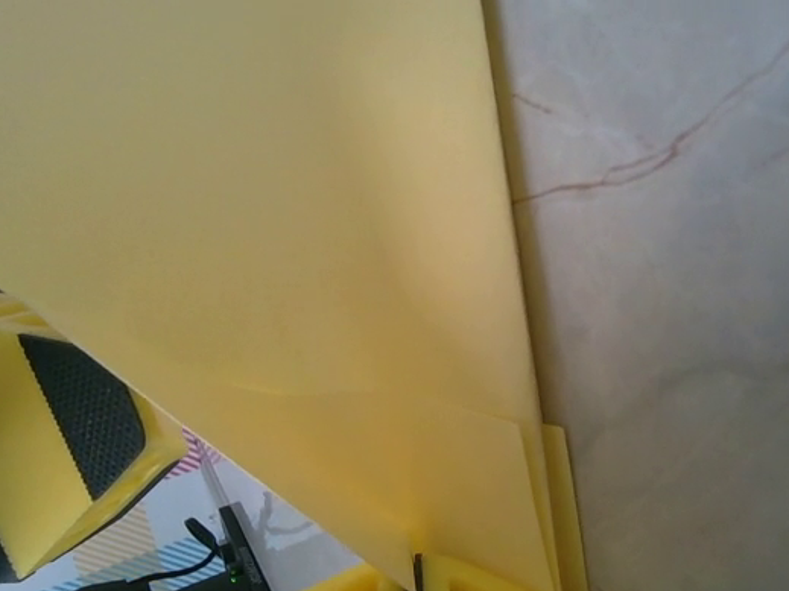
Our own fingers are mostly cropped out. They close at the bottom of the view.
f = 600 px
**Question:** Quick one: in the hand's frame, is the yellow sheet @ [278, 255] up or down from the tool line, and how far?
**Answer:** up: 0.050 m

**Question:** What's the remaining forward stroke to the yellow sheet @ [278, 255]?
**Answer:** 0.012 m

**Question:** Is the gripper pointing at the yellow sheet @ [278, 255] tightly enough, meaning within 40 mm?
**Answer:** no

